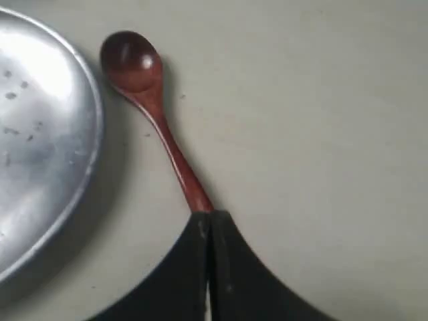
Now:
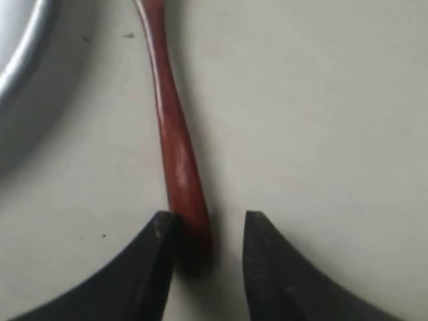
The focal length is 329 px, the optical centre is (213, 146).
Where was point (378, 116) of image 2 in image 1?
[311, 149]
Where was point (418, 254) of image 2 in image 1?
[368, 228]
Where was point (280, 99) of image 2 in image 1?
[249, 153]
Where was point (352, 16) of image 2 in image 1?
[275, 98]
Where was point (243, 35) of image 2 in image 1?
[216, 122]
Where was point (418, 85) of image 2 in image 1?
[328, 126]
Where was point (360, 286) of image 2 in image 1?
[338, 257]
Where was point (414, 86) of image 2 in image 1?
[326, 127]
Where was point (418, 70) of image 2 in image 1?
[325, 118]
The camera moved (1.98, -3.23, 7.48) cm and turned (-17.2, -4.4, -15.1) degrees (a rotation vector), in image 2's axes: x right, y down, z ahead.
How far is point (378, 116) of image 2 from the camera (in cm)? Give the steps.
Match in image 1: (311, 149)
Lens distortion: small
Corrected for the turn = (311, 149) rotated by (17.2, 4.4, 15.1) degrees = (352, 78)
Parallax in y = 78 - 116 = -38 px
Pixels from centre = 78 - 146 = -68 px
Depth = (focal length × move down - pixels from centre × move ahead) / parallax = (329 × (-3.23) - (-68) × 7.48) / (-38) = (-1062.67 - (-508.64)) / (-38) = -554.03 / (-38) = 14.6 cm
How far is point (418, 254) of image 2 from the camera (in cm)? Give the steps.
Match in image 1: (368, 228)
Lens distortion: small
Corrected for the turn = (368, 228) rotated by (17.2, 4.4, 15.1) degrees = (378, 170)
Parallax in y = 170 - 254 = -84 px
Pixels from centre = 170 - 146 = 24 px
Depth = (focal length × move down - pixels from centre × move ahead) / parallax = (329 × (-3.23) - 24 × 7.48) / (-84) = (-1062.67 - 179.52) / (-84) = -1242.19 / (-84) = 14.8 cm
